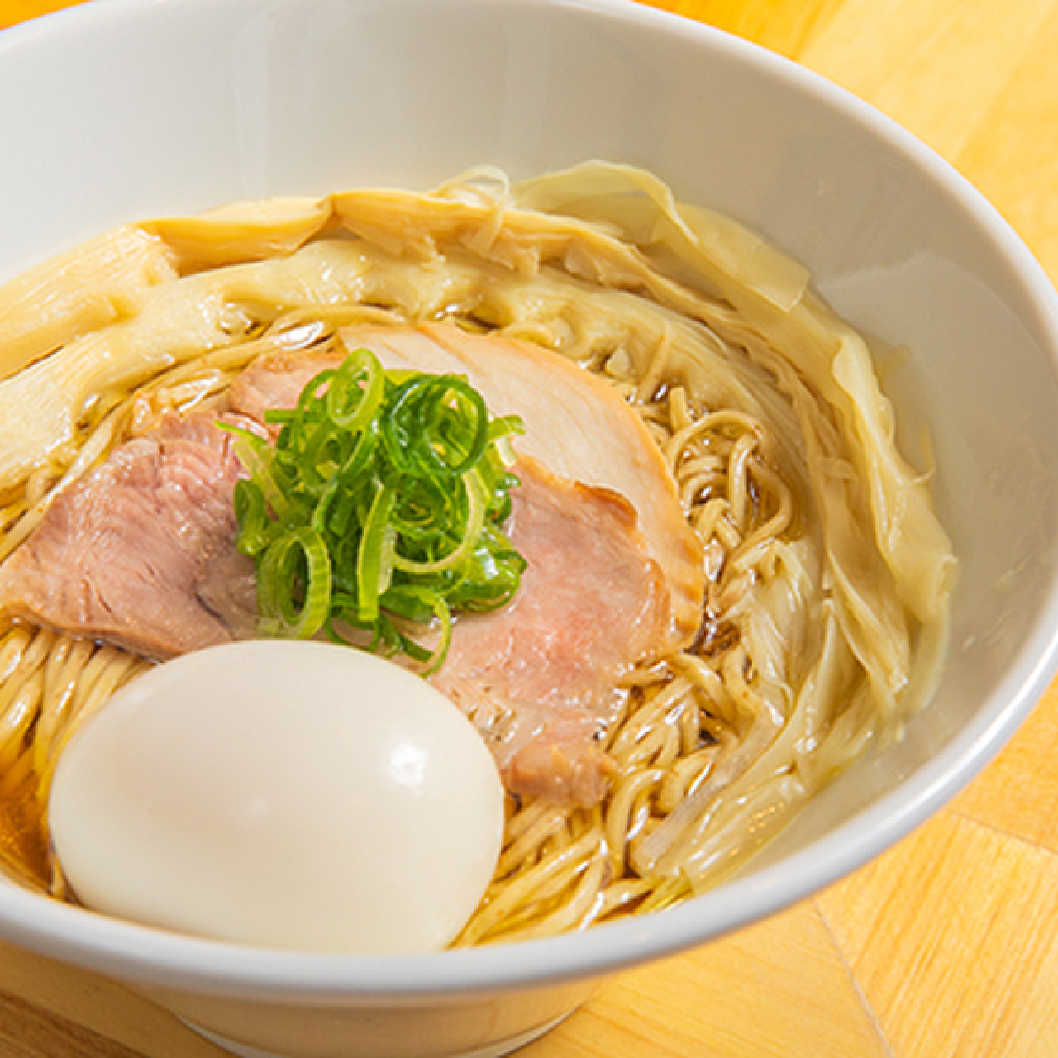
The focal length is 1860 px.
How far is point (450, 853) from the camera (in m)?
0.217
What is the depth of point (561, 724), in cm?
24.7
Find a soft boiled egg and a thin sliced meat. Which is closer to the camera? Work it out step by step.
Soft boiled egg: pixel (280, 802), depth ~ 21.1 cm
Thin sliced meat: pixel (566, 437), depth ~ 28.2 cm
Depths: 21.1 < 28.2
Closer: soft boiled egg
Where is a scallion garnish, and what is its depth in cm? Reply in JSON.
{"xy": [379, 508], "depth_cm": 24.3}
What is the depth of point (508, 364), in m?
0.289
